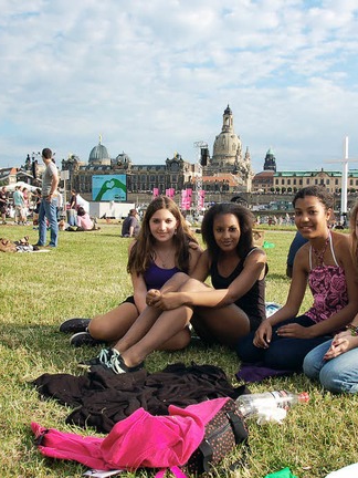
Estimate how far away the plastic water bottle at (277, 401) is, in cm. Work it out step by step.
Opposite edges: (238, 407), (307, 393)
Physical size ≈ 34.4 cm
Size in the image = √((307 - 238)² + (407 - 393)²) = 70 px
Focal length ≈ 540 px
Depth = focal length × physical size / size in the image = 540 × 34.4 / 70 = 265.4 cm
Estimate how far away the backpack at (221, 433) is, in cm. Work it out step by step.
Opposite edges: (240, 411), (188, 472)
Physical size ≈ 31.0 cm
Size in the image = √((240 - 188)² + (472 - 411)²) = 80 px
Depth = focal length × physical size / size in the image = 540 × 31.0 / 80 = 209.2 cm
